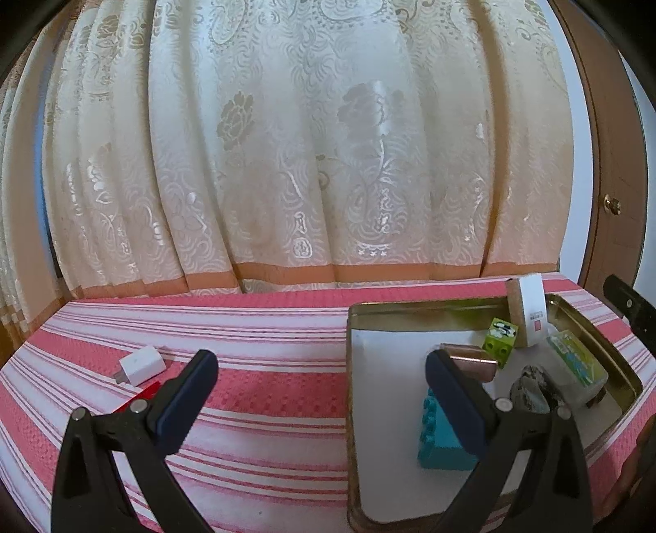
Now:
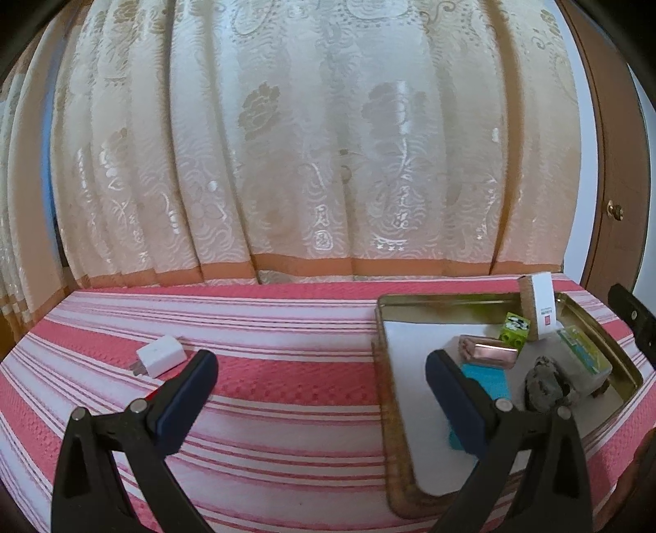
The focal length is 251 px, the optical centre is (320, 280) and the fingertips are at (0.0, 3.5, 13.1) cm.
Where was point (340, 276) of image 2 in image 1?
[322, 284]
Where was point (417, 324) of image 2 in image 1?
[395, 332]
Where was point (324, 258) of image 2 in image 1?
[304, 265]
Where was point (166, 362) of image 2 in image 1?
[147, 371]
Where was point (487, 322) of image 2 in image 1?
[472, 328]
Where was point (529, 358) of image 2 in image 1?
[516, 367]
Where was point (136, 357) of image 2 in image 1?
[120, 366]
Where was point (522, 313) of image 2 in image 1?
[510, 318]
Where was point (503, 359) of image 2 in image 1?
[481, 372]
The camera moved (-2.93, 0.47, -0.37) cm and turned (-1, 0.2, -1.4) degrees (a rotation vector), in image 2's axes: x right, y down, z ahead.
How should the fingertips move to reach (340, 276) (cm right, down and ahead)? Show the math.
Match in image 1: (322, 284)
Lens distortion: small
Without the rotation = (322, 284) rotated by (1, -0.2, 1.4) degrees = (321, 280)
Shift in x = 321 − 340 = -19 px
Pixels from centre = 321 − 320 = 1 px
Depth = (focal length × move right − pixels from centre × move ahead) / shift = (251 × (-2.93) − 1 × (-0.37)) / (-19) = (-735.43 − (-0.37)) / (-19) = -735.06 / (-19) = 38.7 cm
Right of the camera = (x − centre x) × depth / focal length = (340 − 320) × 38.7 / 251 = 3.1 cm
Down from the camera = (y − centre y) × depth / focal length = (276 − 280) × 38.7 / 251 = -0.6 cm
From the fingertips = (right, down, depth) − fingertips = (3.1, -0.6, 38.7) − (0.0, 3.5, 13.1) = (3.1, -4.1, 25.6) cm
Is that point where the fingertips would close? no
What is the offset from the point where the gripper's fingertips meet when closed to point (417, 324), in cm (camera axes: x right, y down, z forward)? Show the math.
Match in image 1: (395, 332)
Lens distortion: too large to triangulate
Depth ≈ 25.8 cm
Right of the camera ≈ 10.5 cm
Down from the camera ≈ 4.8 cm
From the fingertips = (right, down, depth) − fingertips = (10.5, 4.8, 25.8) − (0.0, 3.5, 13.1) = (10.5, 1.3, 12.7) cm
Is that point where the fingertips would close? no
